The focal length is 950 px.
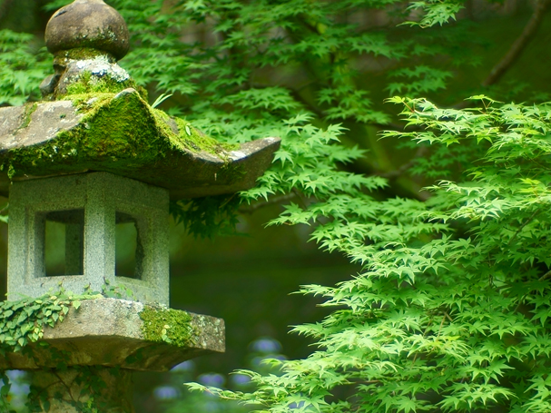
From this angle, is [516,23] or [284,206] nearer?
[284,206]

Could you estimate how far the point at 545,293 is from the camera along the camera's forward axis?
14.6ft

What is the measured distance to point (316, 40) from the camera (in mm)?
5707

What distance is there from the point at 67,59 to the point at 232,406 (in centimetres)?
554

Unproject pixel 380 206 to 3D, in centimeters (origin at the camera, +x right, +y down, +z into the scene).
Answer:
(56, 0, 508)

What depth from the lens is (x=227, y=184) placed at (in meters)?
4.58

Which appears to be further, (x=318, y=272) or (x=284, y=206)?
(x=318, y=272)

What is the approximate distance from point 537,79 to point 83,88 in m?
5.22

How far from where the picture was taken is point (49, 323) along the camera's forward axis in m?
4.03

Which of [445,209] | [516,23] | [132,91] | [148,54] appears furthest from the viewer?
[516,23]

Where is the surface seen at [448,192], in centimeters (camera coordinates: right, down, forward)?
(88, -7, 482)

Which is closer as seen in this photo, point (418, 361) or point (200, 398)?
point (418, 361)

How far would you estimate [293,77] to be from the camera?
328 inches

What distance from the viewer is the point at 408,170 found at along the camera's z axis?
599 centimetres

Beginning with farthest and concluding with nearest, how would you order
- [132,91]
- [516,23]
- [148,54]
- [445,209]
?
[516,23] > [148,54] > [445,209] > [132,91]

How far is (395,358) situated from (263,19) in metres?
2.34

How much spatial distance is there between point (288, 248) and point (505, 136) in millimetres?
5229

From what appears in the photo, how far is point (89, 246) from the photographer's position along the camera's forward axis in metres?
4.19

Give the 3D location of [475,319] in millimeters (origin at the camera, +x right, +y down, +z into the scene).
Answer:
(891, 501, 4184)

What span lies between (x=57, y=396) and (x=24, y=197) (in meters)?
0.92

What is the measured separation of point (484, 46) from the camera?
243 inches

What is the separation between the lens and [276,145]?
4605mm

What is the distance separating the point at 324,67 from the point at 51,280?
2510mm
